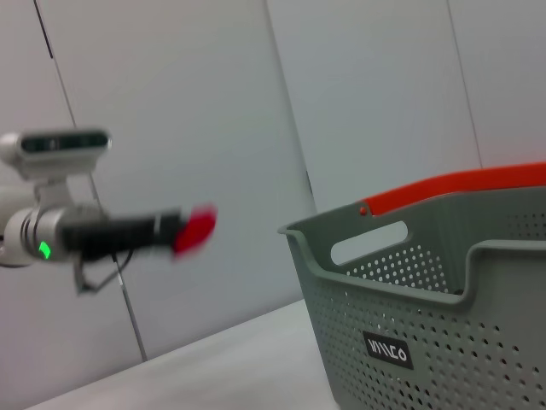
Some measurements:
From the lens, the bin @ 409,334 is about 0.37 meters away.
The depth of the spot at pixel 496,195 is 0.57 meters.
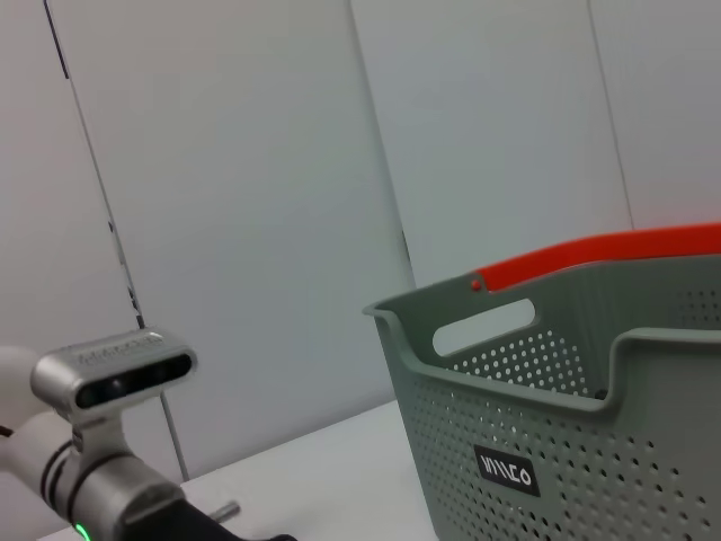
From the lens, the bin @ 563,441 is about 0.35 meters away.
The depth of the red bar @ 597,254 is 0.62 meters.
